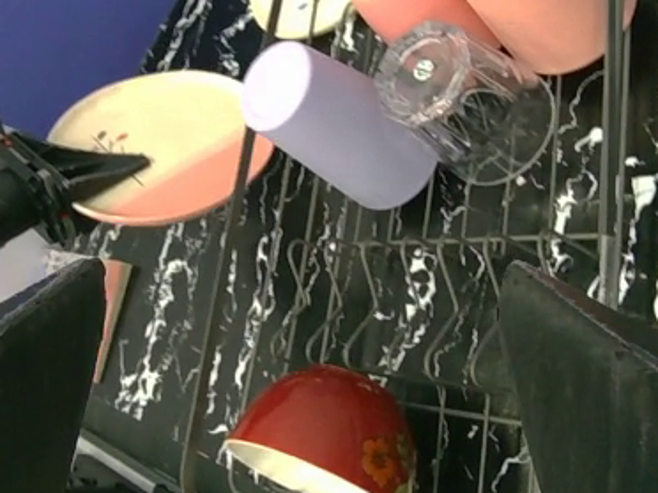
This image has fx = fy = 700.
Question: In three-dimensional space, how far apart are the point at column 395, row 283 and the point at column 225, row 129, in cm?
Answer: 21.1 cm

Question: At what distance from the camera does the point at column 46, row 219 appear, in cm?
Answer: 55.3 cm

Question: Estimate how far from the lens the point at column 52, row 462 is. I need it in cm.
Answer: 12.2 cm

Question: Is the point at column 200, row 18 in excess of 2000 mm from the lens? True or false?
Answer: false

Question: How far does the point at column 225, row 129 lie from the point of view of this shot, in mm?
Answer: 604 mm

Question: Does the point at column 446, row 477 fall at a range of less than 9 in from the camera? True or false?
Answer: false

